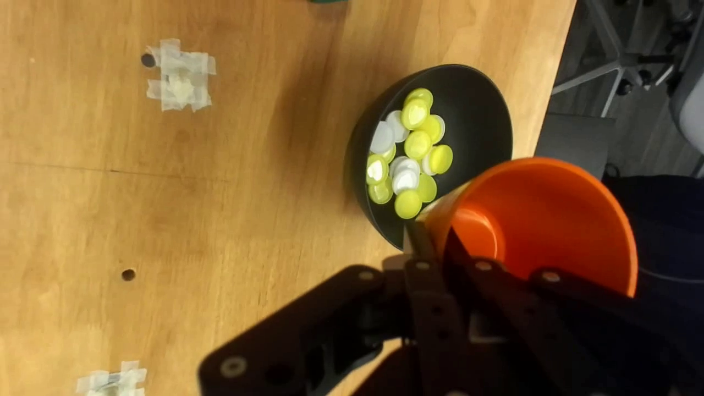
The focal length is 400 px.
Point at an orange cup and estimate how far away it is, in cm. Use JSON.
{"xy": [536, 216], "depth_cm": 19.3}
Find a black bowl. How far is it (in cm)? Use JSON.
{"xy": [468, 99], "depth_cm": 38.1}
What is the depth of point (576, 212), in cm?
17.9
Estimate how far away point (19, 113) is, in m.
0.251
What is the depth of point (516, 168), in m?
0.170
